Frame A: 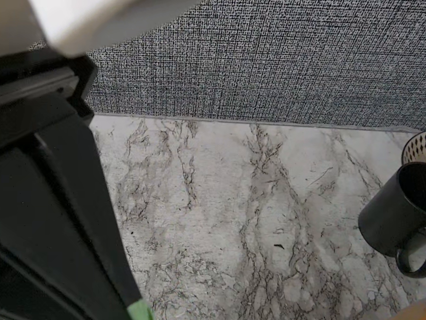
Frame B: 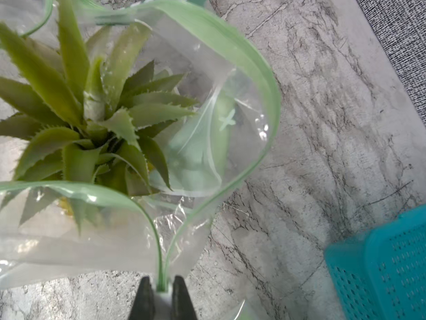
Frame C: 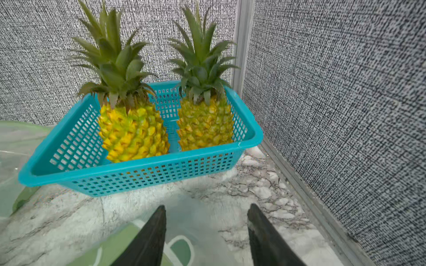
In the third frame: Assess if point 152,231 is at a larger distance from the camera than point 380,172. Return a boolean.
false
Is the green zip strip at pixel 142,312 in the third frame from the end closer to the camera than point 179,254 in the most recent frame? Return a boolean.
true
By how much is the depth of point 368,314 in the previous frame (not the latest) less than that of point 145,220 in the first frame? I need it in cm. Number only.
15
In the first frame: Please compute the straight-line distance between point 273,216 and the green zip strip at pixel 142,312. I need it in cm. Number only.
43
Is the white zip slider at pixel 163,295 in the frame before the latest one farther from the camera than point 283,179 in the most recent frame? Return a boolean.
false
